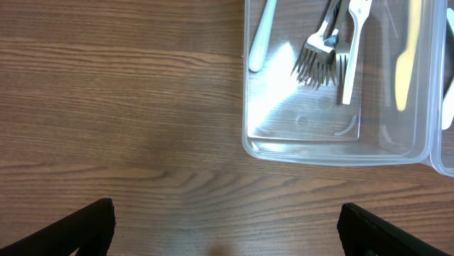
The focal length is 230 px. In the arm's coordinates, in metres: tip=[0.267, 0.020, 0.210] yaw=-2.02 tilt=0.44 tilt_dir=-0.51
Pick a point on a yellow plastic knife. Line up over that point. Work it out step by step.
Yellow plastic knife: pixel (404, 65)
Where the gripper would land: (222, 152)
Gap right in the image ≈ 0.247 m
Gap up in the image ≈ 0.120 m
Image right, in the arm's axes = (cos(yaw), sin(yaw)) = (cos(-2.02), sin(-2.02)) = (-0.434, -0.901)
Image up, in the arm's axes = (-sin(yaw), cos(yaw)) = (0.901, -0.434)
Move = gap right × image right + gap up × image up = 0.247 × (-0.434, -0.901) + 0.120 × (0.901, -0.434) = (0.001, -0.275) m
Goal = tip + move = (0.267, 0.020) + (0.001, -0.275) = (0.268, -0.255) m
Length of the move = √(0.001² + (-0.275)²) = 0.275 m
Lined up already (within 0.02 m)? 0.275 ≥ 0.02, so no
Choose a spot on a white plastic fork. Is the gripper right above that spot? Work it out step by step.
White plastic fork: pixel (358, 17)
Where the gripper would land: (222, 152)
Gap right in the image ≈ 0.177 m
Gap up in the image ≈ 0.180 m
Image right, in the arm's axes = (cos(yaw), sin(yaw)) = (cos(-2.02), sin(-2.02)) = (-0.434, -0.901)
Image up, in the arm's axes = (-sin(yaw), cos(yaw)) = (0.901, -0.434)
Move = gap right × image right + gap up × image up = 0.177 × (-0.434, -0.901) + 0.180 × (0.901, -0.434) = (0.085, -0.238) m
Goal = tip + move = (0.267, 0.020) + (0.085, -0.238) = (0.352, -0.218) m
Length of the move = √(0.085² + (-0.238)²) = 0.253 m
Lined up (within 0.02 m)? 0.253 ≥ 0.02, so no
